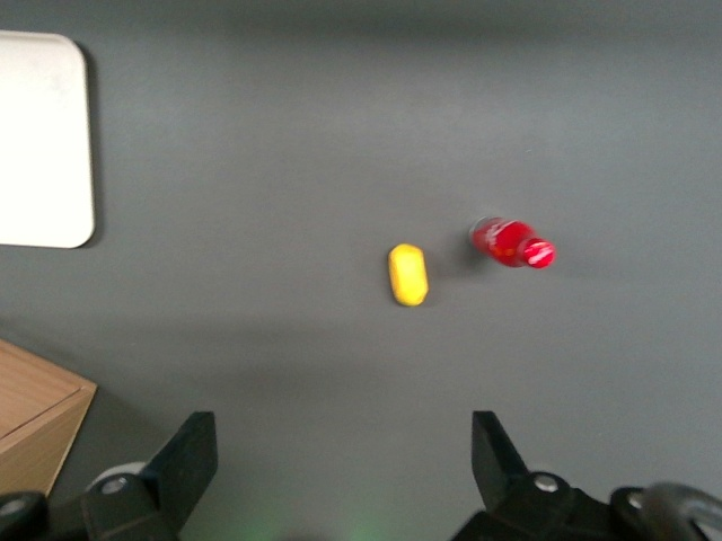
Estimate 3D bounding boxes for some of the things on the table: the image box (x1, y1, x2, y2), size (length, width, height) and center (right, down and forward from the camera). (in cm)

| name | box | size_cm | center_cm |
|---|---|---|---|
| red bottle | [470, 218, 555, 268] | [4.5, 4.3, 18.3] | [15.7, -3.5, 49.2] |
| yellow object | [388, 243, 429, 307] | [8.1, 4.6, 4.6] | [6.0, 0.4, 56.9] |

